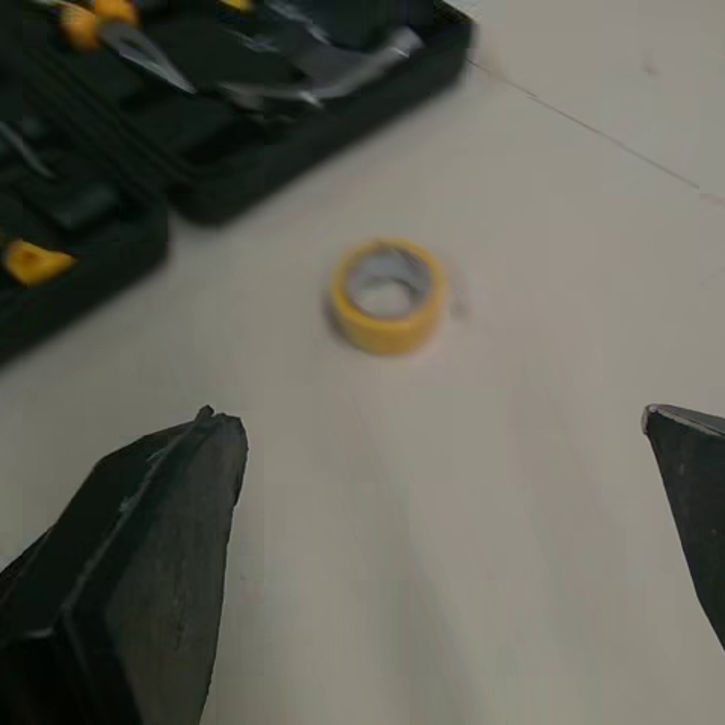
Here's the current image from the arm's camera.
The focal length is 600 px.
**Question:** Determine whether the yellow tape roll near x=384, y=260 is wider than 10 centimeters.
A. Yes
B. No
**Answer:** B

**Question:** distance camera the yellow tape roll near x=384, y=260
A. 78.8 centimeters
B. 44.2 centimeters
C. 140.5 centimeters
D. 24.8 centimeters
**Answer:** D

